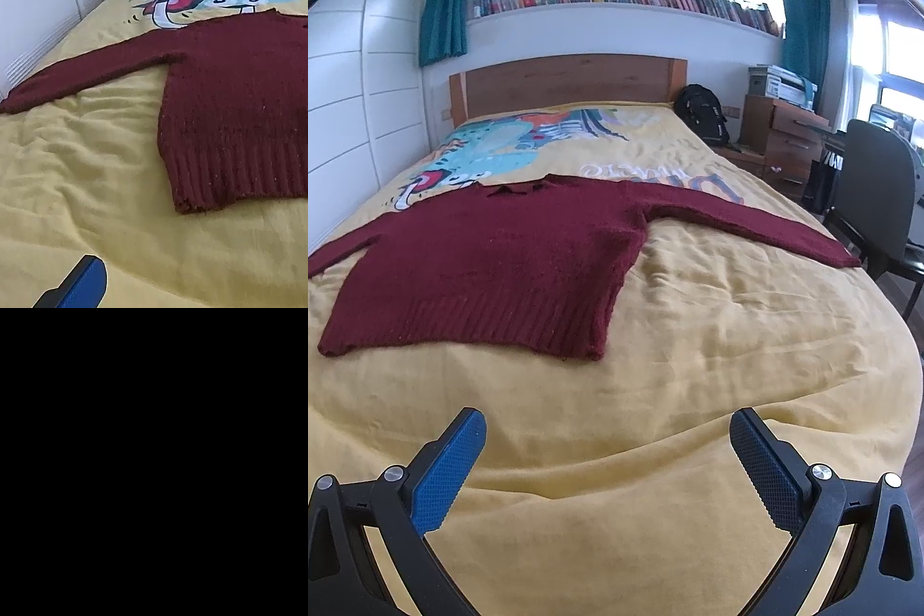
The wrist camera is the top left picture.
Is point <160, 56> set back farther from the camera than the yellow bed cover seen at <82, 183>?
Yes.
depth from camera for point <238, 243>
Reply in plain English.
Estimated at 9.0in.
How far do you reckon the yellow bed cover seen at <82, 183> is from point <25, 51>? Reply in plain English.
Around 39.7in, point to point.
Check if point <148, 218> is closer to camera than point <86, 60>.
Yes.
